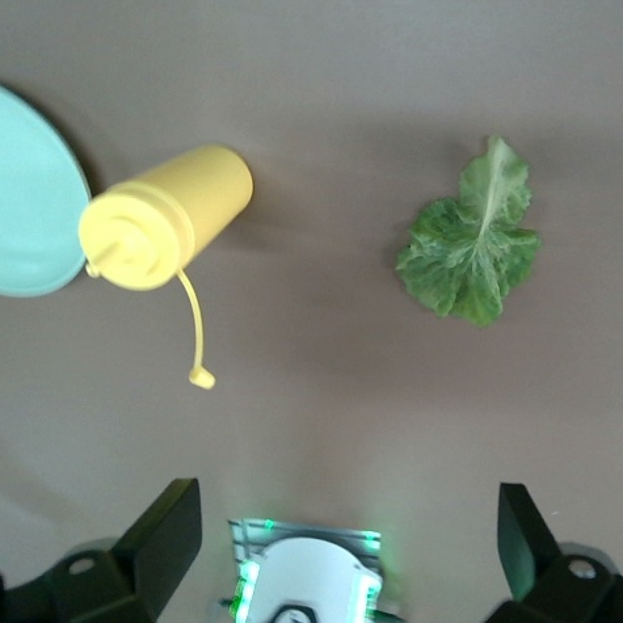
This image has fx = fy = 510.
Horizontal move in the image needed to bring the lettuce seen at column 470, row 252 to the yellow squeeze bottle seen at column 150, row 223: left.
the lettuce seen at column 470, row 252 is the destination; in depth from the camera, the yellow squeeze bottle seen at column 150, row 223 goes farther
